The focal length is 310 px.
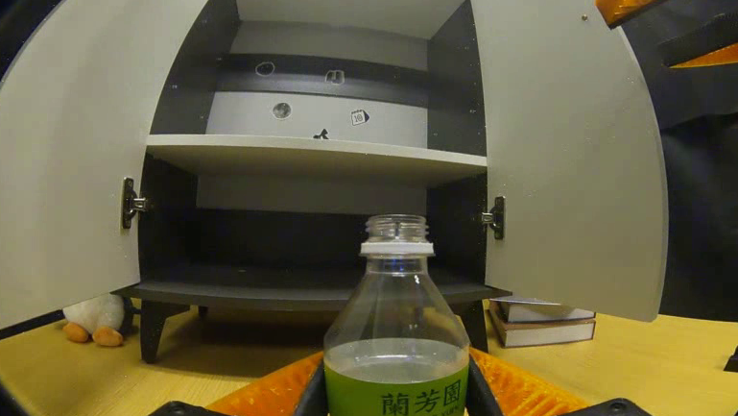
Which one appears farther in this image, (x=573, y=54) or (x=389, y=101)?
(x=389, y=101)

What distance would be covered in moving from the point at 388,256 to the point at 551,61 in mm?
330

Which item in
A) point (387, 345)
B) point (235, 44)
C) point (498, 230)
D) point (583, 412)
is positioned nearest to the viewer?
point (583, 412)

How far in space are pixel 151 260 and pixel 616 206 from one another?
52.4cm

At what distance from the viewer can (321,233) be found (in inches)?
23.33

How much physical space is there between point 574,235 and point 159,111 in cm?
49.6

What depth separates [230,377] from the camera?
0.325 meters

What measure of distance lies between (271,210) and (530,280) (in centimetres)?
45.8

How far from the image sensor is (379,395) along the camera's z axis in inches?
3.43

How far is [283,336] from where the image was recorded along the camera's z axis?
0.477m

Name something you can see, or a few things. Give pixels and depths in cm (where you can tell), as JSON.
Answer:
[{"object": "plush penguin", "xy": [98, 317]}, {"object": "grey cabinet", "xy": [323, 156], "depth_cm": 37.3}, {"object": "clear bottle", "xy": [395, 386]}]

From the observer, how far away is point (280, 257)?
57.5cm

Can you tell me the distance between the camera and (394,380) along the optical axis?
0.289ft

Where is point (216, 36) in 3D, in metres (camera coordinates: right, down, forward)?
(-0.299, -0.365, 0.445)

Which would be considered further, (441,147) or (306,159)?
(441,147)

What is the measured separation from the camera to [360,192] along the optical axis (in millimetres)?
606

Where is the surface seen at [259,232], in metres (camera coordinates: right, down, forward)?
(-0.209, 0.050, 0.565)

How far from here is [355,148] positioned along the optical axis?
353 mm
